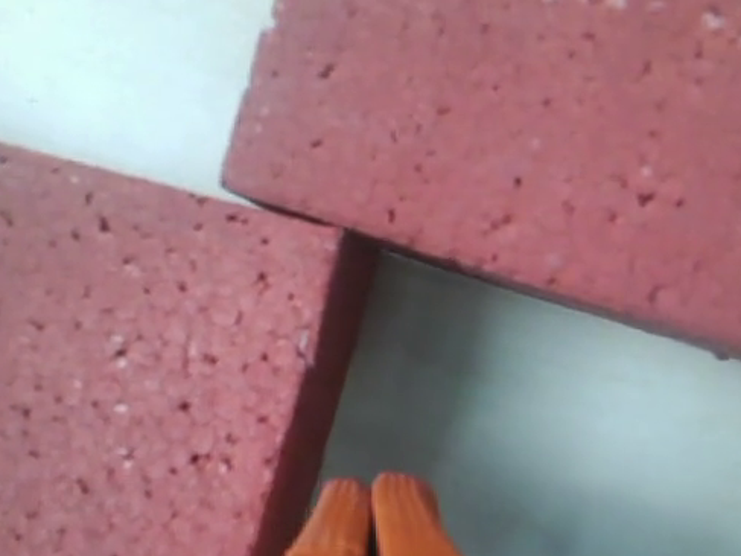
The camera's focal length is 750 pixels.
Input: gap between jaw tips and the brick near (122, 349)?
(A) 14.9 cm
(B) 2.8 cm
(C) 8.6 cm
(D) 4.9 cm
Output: (D) 4.9 cm
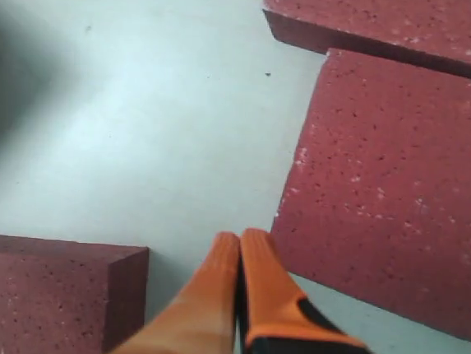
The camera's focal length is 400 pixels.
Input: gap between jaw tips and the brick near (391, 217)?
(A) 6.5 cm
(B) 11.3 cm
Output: (B) 11.3 cm
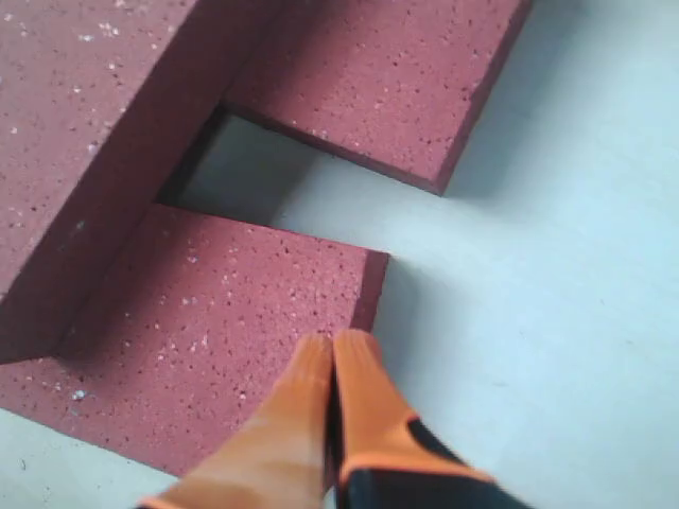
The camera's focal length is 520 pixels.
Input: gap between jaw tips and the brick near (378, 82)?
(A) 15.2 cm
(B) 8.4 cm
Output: (A) 15.2 cm
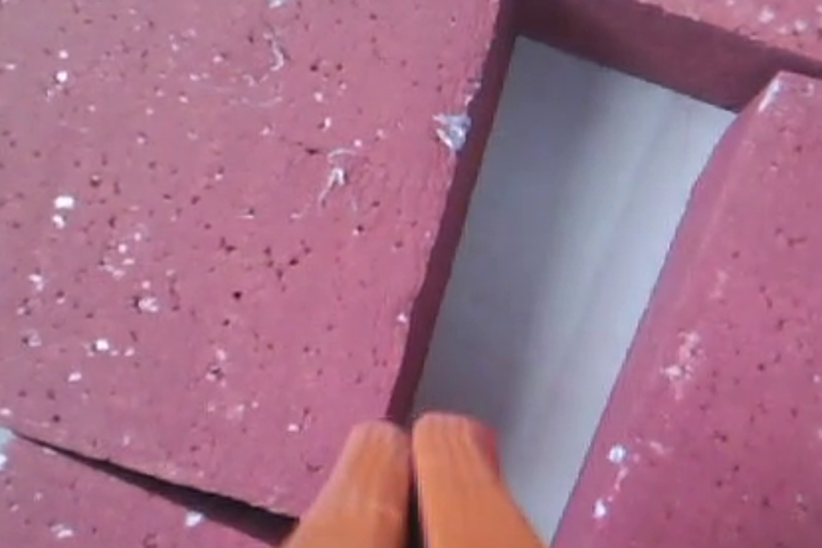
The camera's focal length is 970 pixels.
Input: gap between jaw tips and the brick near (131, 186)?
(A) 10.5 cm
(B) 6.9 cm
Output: (A) 10.5 cm
